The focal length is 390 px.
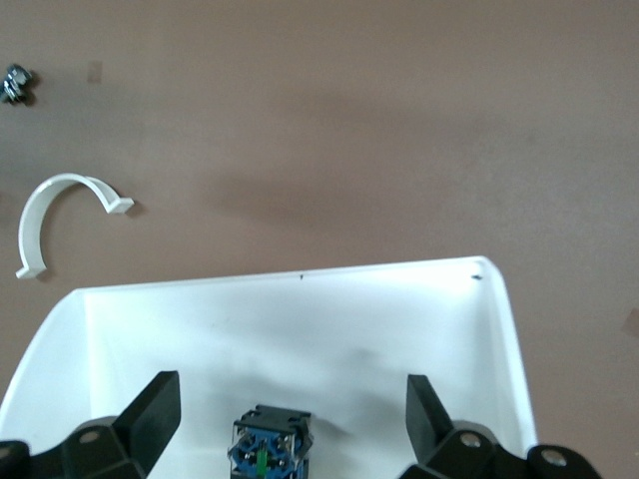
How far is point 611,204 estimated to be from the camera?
35.7cm

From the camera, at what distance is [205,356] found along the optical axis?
0.766ft

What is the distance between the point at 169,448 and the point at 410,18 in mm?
448

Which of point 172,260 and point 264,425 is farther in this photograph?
point 172,260

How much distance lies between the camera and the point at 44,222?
541 mm

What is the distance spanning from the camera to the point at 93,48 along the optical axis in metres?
0.523

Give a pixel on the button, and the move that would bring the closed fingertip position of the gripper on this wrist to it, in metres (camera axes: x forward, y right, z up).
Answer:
(268, 447), offset (0.025, -0.016, -0.042)

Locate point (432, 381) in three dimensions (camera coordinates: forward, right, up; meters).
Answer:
(0.196, 0.056, -0.072)

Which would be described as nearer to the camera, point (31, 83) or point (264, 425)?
point (264, 425)

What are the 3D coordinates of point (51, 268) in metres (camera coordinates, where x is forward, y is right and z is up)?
(0.535, -0.379, -0.039)

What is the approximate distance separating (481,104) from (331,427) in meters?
0.338

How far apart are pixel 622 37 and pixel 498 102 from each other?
11.7 cm

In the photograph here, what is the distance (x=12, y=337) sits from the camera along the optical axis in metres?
0.551

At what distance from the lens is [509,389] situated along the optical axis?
172mm

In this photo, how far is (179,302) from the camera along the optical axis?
0.782 feet

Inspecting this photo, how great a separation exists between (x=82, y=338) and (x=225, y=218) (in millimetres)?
233

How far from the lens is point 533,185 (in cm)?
37.5

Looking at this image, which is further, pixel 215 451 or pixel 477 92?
pixel 477 92
